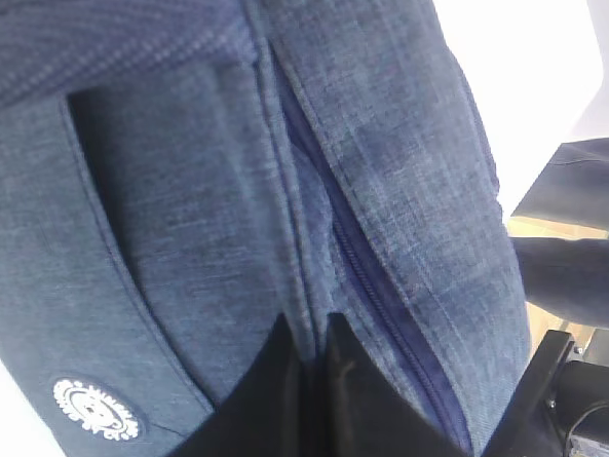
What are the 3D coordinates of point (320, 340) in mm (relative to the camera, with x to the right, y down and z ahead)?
(3, 22, 101)

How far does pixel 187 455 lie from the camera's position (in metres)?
0.066

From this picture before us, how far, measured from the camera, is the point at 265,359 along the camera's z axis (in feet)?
0.309

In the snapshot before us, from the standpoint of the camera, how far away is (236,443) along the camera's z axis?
0.069 m

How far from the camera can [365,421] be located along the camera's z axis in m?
0.075

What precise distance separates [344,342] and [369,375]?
12mm

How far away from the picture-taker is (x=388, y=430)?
0.239 feet

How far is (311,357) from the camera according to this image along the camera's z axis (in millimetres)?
97

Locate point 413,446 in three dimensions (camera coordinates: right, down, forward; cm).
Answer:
(1.5, 2.9, 6.9)

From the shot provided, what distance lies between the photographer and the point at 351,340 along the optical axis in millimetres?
102

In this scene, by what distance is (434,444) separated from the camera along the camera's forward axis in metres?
0.070
